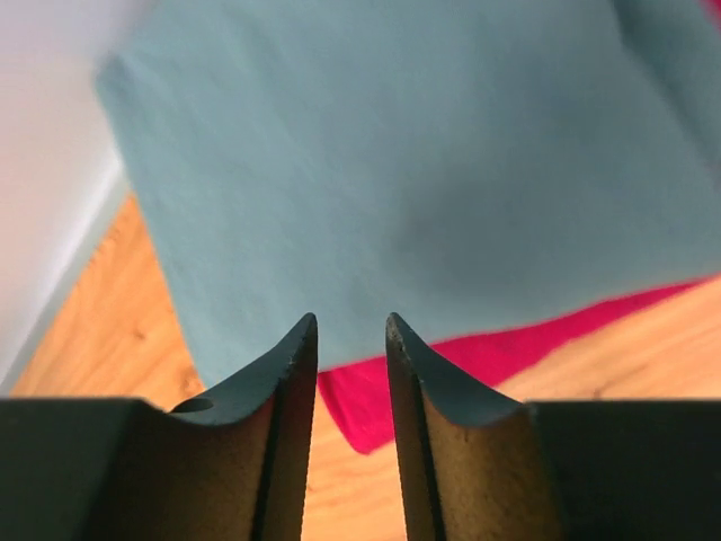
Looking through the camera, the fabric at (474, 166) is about 183 millimetres away.
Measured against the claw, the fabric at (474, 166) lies right.
